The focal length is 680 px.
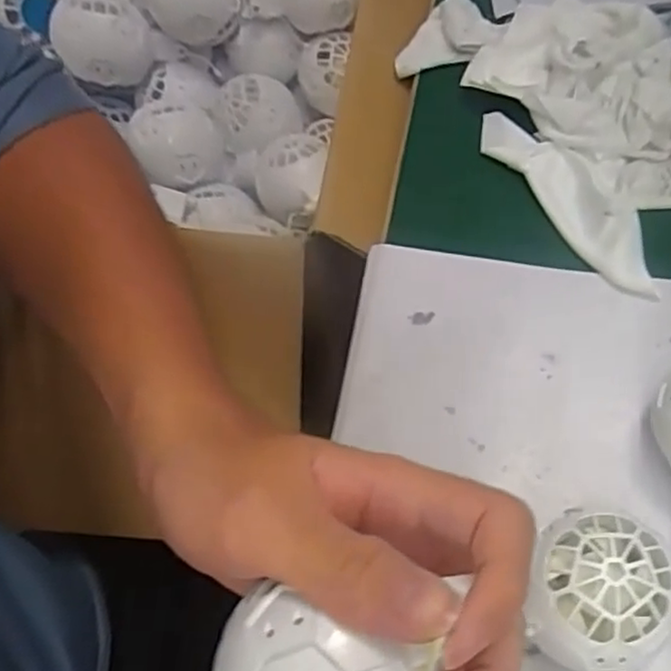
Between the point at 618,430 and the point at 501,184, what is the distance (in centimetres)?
16.1

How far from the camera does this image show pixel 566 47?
1.256 feet

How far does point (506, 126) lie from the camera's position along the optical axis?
0.403 m

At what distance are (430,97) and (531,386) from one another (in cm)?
20.6

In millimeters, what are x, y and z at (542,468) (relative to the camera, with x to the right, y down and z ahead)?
(98, 63, 303)

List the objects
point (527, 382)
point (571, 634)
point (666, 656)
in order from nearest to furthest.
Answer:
point (571, 634)
point (666, 656)
point (527, 382)

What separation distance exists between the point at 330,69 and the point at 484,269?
25.0cm

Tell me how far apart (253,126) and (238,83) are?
0.032 metres

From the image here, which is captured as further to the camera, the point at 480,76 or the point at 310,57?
the point at 310,57

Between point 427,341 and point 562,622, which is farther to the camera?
point 427,341

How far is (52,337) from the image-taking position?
41.0cm

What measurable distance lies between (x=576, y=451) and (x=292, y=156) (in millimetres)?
291

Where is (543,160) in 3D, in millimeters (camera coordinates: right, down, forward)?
(124, -102, 387)

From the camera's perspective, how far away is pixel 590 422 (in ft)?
1.019

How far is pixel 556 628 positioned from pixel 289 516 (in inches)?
4.52

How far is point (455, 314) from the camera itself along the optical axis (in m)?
0.350

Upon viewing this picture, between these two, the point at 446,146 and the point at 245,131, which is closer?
the point at 446,146

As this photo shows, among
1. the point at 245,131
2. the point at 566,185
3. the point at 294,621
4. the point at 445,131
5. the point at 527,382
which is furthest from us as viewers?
the point at 245,131

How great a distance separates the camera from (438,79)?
434mm

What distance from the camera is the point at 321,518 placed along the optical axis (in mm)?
185

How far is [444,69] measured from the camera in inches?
17.07

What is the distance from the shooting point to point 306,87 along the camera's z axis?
55.4cm

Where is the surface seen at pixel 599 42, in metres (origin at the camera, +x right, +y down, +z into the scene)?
(0.158, -0.173, 0.388)
